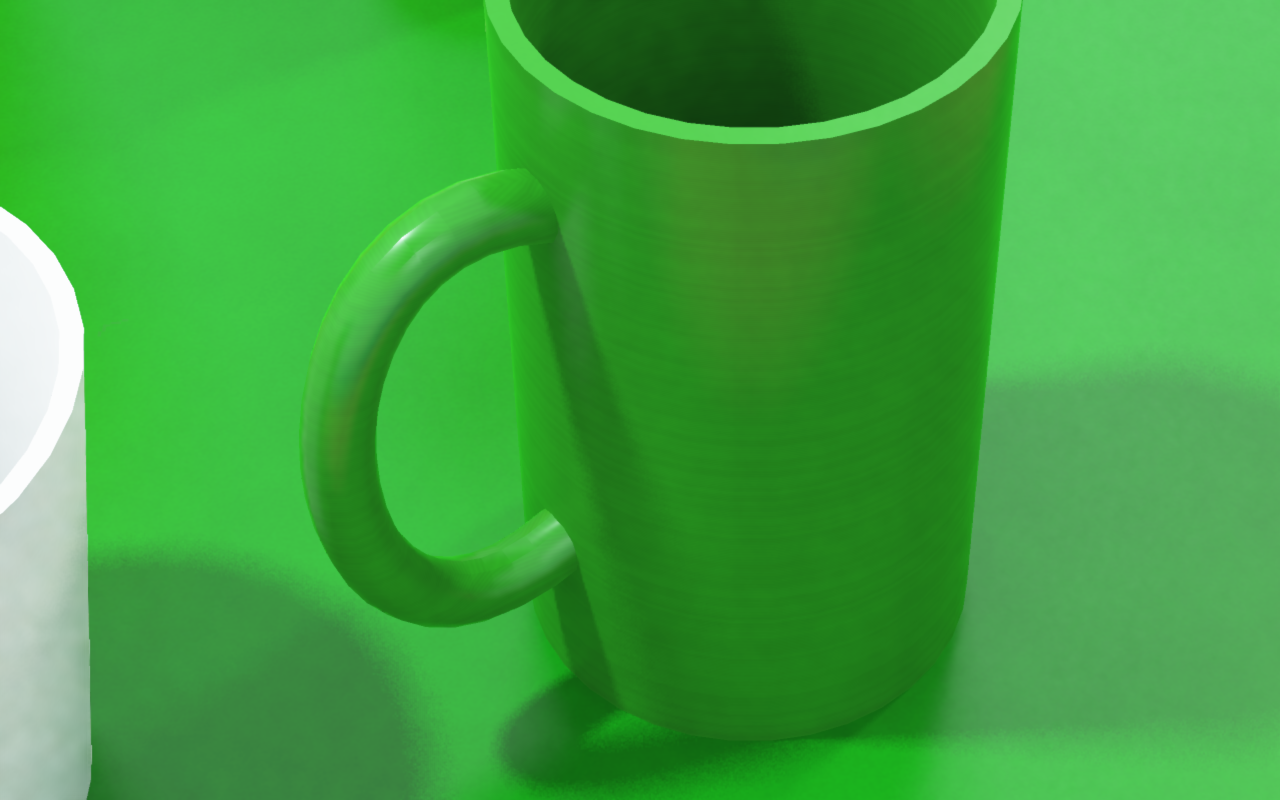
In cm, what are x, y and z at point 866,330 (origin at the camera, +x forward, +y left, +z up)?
(34.4, -2.9, 0.9)

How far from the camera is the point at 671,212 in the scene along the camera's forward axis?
1.078 ft

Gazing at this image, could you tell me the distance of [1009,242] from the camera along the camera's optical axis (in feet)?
1.557

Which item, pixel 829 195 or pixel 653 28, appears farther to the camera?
pixel 653 28

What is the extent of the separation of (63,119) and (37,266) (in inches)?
6.24

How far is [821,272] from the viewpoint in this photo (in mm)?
334

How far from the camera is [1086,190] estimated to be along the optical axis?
484 millimetres

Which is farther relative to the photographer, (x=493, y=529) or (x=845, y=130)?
(x=493, y=529)

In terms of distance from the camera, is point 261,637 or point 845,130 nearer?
point 845,130

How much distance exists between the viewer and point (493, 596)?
0.382 metres

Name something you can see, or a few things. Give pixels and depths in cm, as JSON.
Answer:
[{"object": "mug", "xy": [708, 349], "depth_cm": 34.3}]

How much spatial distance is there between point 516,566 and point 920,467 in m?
0.059

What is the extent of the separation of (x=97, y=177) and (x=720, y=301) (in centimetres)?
19.1

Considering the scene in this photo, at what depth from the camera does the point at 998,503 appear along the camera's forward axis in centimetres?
43.2

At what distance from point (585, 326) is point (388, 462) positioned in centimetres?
9.8

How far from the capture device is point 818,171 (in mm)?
323

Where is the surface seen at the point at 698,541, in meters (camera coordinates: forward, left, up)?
(0.370, -0.008, -0.019)

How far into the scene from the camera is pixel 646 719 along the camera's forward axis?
0.403 m
